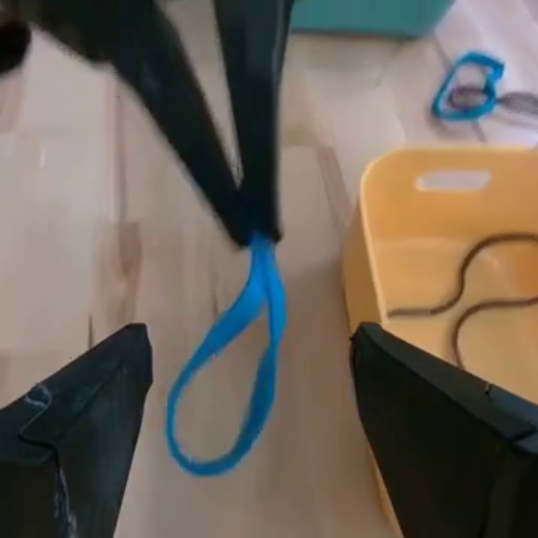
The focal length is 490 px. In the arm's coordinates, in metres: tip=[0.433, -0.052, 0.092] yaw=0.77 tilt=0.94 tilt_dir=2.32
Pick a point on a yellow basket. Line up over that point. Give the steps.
Yellow basket: pixel (514, 344)
Going straight down, the gripper lands at: (231, 447)
Error right in the image ≈ 0.125 m
Error up in the image ≈ 0.043 m
Image right, in the arm's axes = (cos(yaw), sin(yaw)) = (cos(0.77), sin(0.77)) = (0.718, 0.696)
Image up, in the arm's axes = (-sin(yaw), cos(yaw)) = (-0.696, 0.718)
Move = error right × image right + error up × image up = 0.125 × (0.718, 0.696) + 0.043 × (-0.696, 0.718) = (0.060, 0.118) m
Target = tip + move = (0.433, -0.052) + (0.060, 0.118) = (0.493, 0.066) m
Distance to move = √(0.060² + 0.118²) = 0.132 m
Already lined up (within 0.02 m)? 0.132 ≥ 0.02, so no
